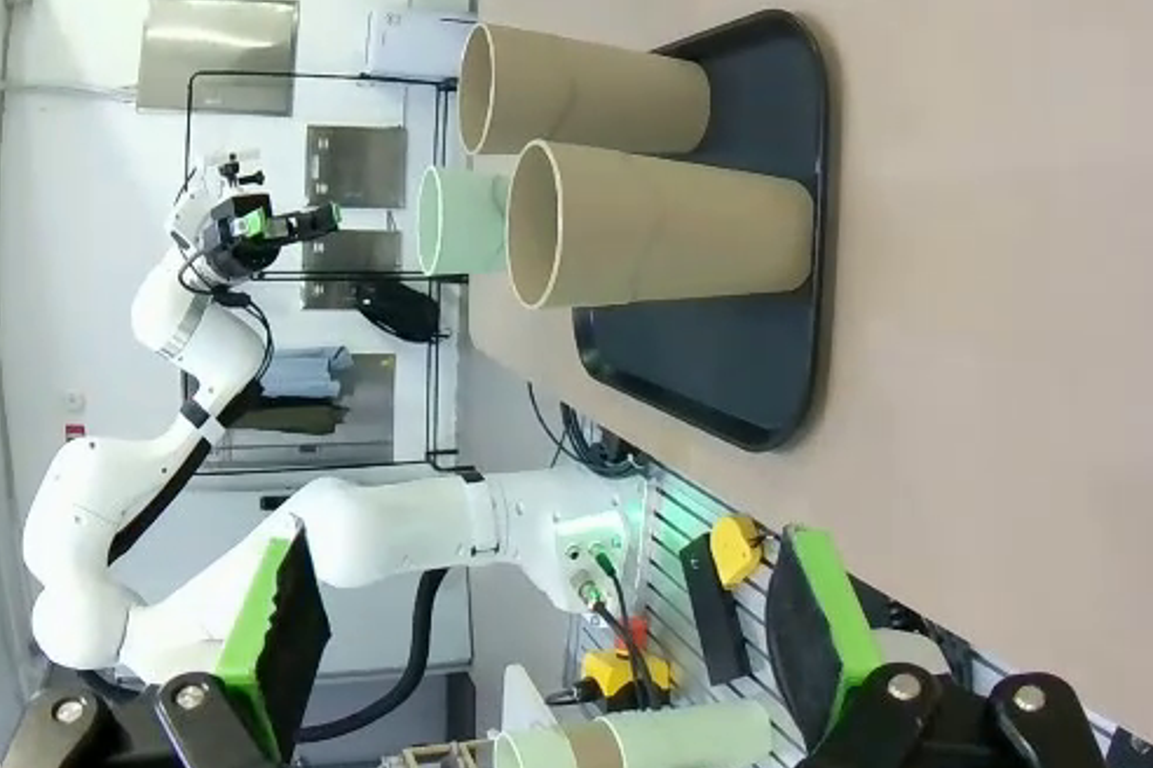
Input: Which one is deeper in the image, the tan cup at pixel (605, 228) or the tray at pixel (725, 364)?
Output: The tray
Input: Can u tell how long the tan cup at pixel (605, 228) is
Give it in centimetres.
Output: ~16.8 centimetres
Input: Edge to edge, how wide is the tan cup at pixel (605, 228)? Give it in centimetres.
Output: ~7.1 centimetres
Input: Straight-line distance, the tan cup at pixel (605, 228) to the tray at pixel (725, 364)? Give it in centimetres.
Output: ~19.0 centimetres
